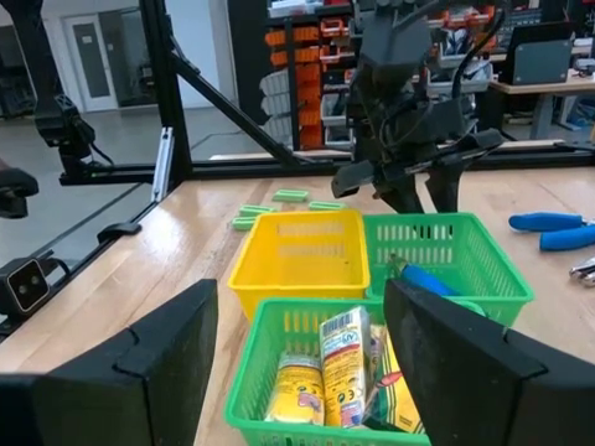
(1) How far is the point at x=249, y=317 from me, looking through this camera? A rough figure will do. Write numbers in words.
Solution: Three hundred forty-six millimetres.
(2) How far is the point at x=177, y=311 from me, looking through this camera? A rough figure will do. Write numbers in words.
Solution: Eighty-one millimetres.
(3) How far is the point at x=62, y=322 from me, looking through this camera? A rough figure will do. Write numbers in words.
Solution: Three hundred eighty-six millimetres.
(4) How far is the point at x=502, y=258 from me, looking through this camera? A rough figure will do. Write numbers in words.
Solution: Three hundred forty-one millimetres.
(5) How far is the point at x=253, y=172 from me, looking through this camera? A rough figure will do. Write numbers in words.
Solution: Seven hundred eighty millimetres.
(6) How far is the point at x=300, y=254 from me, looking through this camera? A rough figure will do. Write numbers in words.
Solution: Four hundred fifty-six millimetres.
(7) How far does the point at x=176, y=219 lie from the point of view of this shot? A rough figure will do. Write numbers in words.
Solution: Six hundred seventeen millimetres.
